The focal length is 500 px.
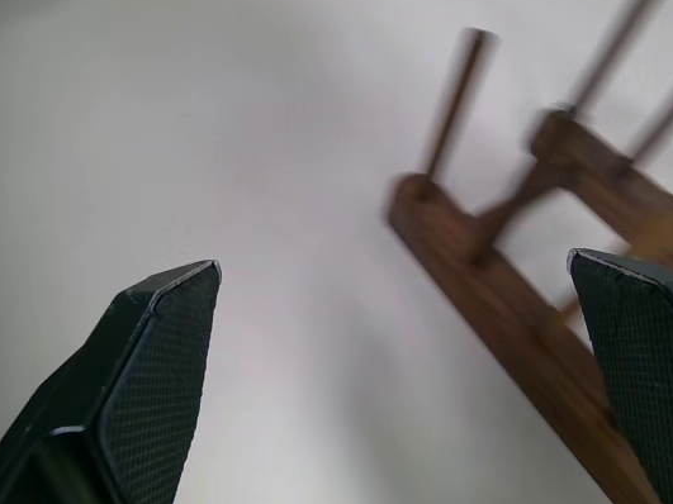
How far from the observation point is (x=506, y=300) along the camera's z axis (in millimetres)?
200

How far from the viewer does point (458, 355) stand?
0.204m

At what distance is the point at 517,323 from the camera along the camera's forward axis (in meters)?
0.195

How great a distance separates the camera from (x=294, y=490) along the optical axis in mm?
169

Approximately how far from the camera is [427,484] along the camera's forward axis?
0.577ft

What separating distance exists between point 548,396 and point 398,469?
6.1 cm

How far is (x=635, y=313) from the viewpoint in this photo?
3.12 inches

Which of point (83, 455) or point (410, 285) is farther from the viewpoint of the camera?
point (410, 285)

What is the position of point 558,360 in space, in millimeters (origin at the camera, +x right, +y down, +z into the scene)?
(82, 40, 183)

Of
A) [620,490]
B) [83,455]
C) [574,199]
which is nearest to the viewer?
[83,455]

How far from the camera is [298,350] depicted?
196 millimetres

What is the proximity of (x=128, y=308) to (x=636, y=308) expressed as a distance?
0.256 ft

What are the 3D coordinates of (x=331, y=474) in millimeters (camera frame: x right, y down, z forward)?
(-2, 77, 174)

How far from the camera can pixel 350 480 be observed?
17.4cm

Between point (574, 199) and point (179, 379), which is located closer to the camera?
point (179, 379)

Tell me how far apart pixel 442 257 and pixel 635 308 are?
13.2cm

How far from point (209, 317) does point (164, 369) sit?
24mm

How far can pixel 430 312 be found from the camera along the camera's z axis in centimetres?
21.3

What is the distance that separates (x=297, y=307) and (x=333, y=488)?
0.069m

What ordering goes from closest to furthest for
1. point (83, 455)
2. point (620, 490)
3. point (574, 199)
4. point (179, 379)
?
point (83, 455)
point (179, 379)
point (620, 490)
point (574, 199)

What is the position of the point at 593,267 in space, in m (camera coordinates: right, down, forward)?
(0.049, 0.003, 0.093)
